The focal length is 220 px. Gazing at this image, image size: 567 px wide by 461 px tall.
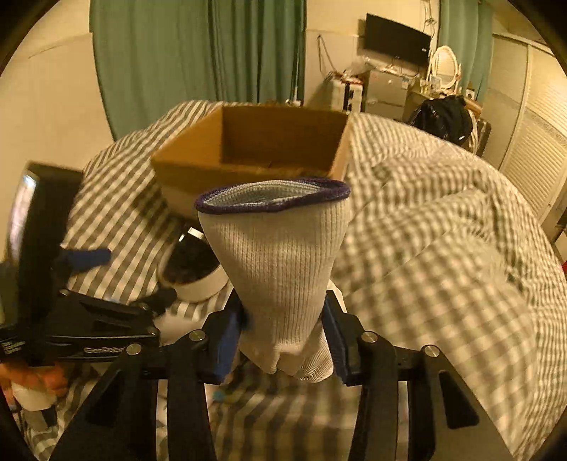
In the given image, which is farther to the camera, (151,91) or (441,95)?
(441,95)

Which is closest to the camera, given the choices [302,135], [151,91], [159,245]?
[159,245]

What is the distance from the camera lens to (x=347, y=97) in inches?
59.36

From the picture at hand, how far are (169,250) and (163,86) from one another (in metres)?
1.321

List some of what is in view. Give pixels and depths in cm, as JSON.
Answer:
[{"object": "box", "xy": [247, 149], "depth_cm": 37.2}, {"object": "sock", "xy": [279, 269], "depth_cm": 7.9}]

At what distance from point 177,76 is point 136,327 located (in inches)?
63.85

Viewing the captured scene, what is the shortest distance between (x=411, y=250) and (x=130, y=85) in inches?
50.61

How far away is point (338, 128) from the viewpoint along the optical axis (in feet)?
0.977

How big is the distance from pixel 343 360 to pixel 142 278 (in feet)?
0.762

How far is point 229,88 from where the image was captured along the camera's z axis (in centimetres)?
183.8

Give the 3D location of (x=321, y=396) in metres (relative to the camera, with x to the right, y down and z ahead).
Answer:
(0.025, 0.104, 0.115)

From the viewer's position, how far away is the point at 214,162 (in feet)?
1.158

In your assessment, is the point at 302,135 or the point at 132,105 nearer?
the point at 302,135

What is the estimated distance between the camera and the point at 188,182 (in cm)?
22.0

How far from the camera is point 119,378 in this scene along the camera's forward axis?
0.048m

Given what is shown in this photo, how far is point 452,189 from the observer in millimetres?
279

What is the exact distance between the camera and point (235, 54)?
5.155 feet

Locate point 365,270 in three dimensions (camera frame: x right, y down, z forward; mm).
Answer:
(85, 33, 211)
